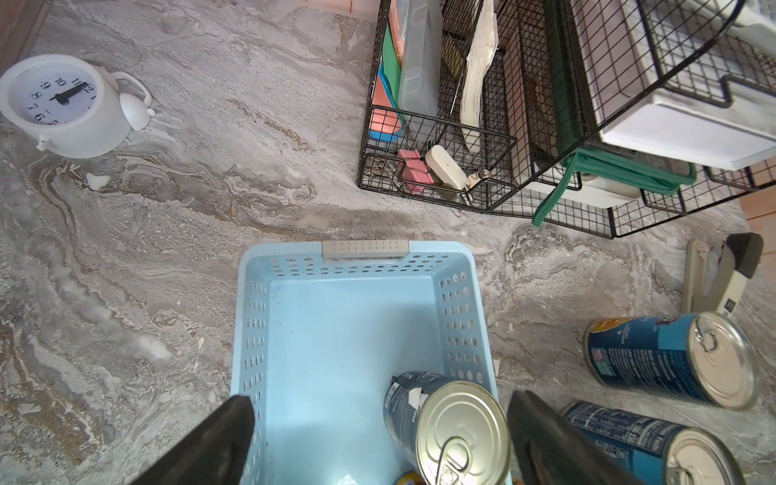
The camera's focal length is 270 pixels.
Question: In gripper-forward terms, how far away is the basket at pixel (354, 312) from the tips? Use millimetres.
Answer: About 179 millimetres, forward only.

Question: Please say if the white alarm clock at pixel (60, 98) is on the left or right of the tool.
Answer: The answer is left.

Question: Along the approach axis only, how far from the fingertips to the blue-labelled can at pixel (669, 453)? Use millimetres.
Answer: Something like 63 millimetres.

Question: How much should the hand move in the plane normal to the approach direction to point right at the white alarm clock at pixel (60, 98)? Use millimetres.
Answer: The in-plane displacement from the gripper axis to the white alarm clock at pixel (60, 98) amounts to 318 millimetres to the left and 91 millimetres up.

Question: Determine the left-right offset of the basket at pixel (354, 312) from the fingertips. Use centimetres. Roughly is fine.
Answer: Roughly 3 centimetres to the left for the basket at pixel (354, 312).

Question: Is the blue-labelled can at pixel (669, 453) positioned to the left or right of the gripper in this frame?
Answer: Right, no doubt.

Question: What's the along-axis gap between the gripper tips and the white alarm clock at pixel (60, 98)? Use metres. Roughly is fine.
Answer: 0.24 metres.

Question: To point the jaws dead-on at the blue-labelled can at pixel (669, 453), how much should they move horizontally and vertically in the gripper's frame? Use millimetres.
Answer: To center the blue-labelled can at pixel (669, 453) on the tool axis, the gripper moves 233 millimetres to the right and 149 millimetres down.

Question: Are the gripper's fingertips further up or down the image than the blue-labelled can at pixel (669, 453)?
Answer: The gripper's fingertips are further up in the image.

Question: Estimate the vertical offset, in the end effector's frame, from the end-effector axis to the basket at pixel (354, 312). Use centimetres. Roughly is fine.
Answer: The gripper's vertical error to the basket at pixel (354, 312), expressed in its own frame, is 11 centimetres down.

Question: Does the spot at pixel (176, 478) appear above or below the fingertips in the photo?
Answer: In the photo, the spot at pixel (176, 478) is below the fingertips.

